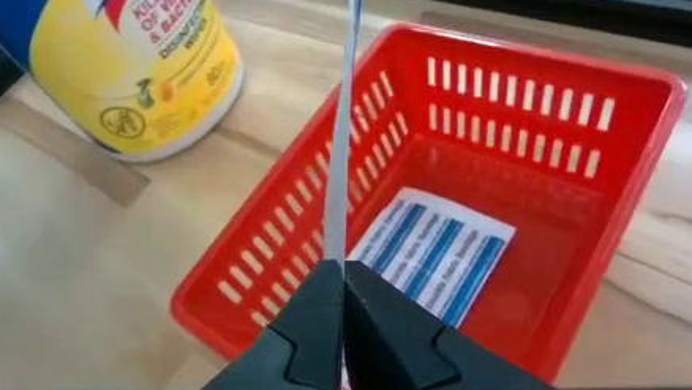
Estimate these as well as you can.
Prompt: Distance from camera: which is greater, the spot at pixel <267, 348> or the red bin located at <591, 125>?
1) the spot at pixel <267, 348> 2) the red bin located at <591, 125>
Response: 2)

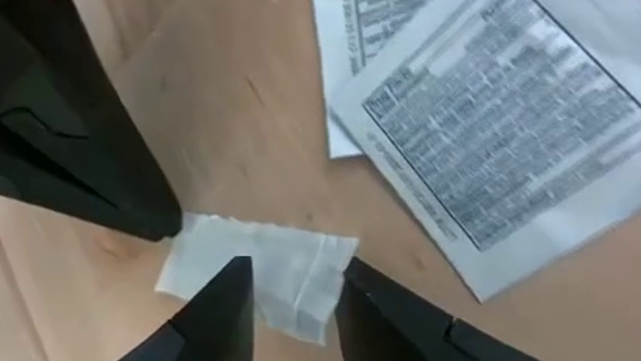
Prompt: Distance from camera: which is greater, the spot at pixel <401, 360> or the spot at pixel <173, 275>?
1) the spot at pixel <401, 360> 2) the spot at pixel <173, 275>
Response: 2)

